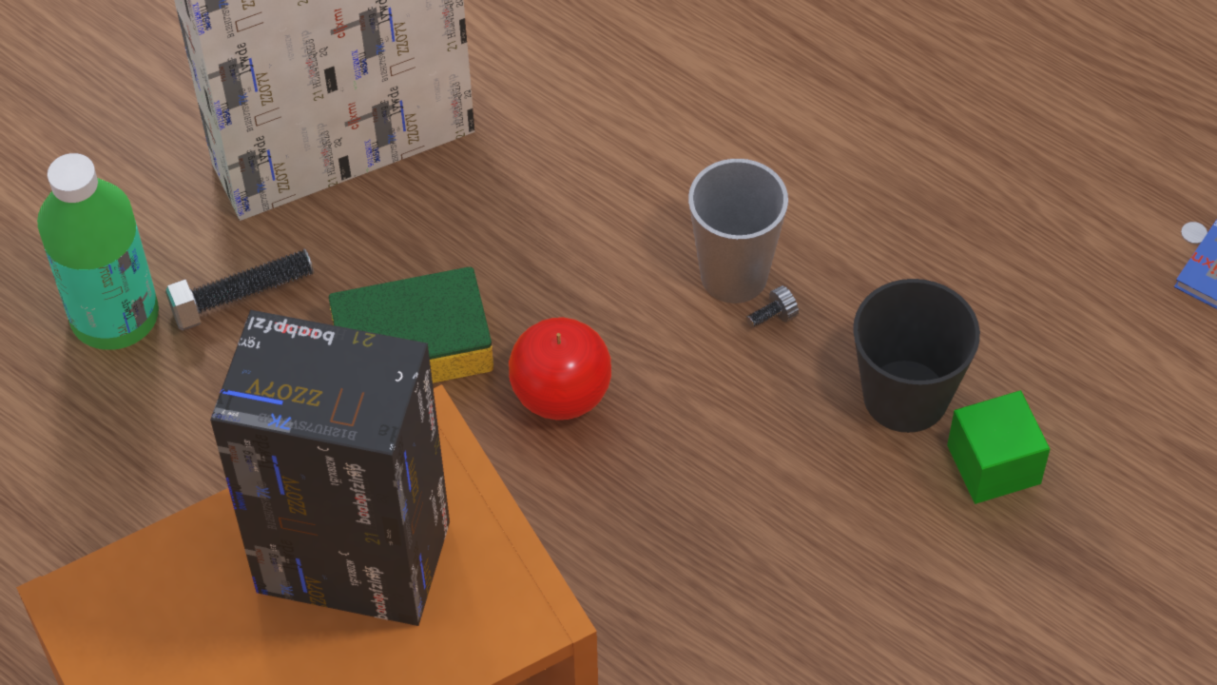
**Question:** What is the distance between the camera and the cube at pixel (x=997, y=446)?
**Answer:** Roughly 1.69 m.

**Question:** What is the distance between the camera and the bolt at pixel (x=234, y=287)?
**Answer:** Roughly 1.80 m.

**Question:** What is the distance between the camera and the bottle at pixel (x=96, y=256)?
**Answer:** Roughly 1.70 m.

